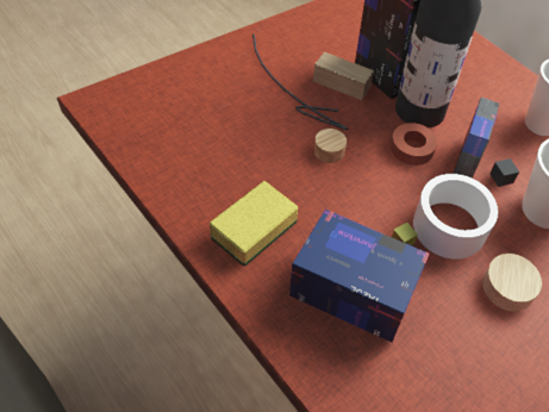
Question: From the camera, how far is the box @ (356, 274)?
Answer: ~58.3 cm

Question: How far apart, point to point, are the cylinder @ (511, 282) and the sponge @ (254, 223)?
Answer: ~29.9 cm

Question: Estimate how far from the lens the sponge @ (254, 223) is.
Answer: ~66.4 cm

Question: What is the Euclidean distance between point (487, 380) and the box @ (356, 274)?
Answer: ~18.0 cm

Question: What is the depth value of point (19, 2)?
Answer: ~205.4 cm

Question: Need the farther of point (522, 206) and point (487, 380) from the camera.
Answer: point (522, 206)

